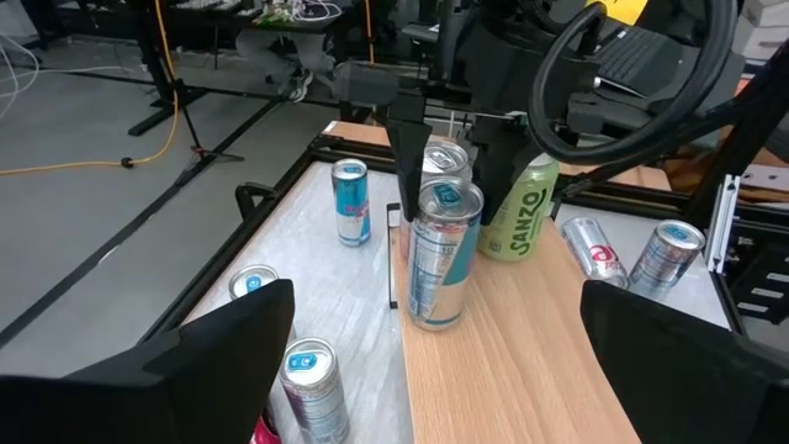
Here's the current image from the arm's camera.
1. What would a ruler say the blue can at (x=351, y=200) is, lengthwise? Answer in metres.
0.140
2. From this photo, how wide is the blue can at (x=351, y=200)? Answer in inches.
1.9
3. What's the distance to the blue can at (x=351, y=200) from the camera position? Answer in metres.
0.589
